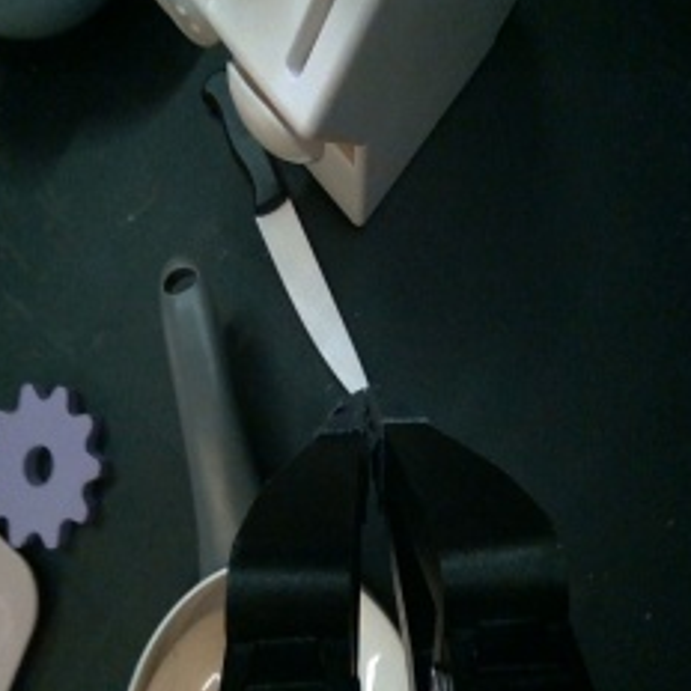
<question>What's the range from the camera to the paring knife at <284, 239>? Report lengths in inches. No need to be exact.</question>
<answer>8 inches</answer>
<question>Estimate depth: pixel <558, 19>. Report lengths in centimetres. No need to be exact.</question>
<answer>21 centimetres</answer>
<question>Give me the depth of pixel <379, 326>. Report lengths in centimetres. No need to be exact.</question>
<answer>20 centimetres</answer>
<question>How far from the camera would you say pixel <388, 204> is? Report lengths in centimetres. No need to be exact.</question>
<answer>21 centimetres</answer>
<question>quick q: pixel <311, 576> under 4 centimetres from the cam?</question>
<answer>No</answer>
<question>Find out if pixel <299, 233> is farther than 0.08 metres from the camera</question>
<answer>Yes</answer>
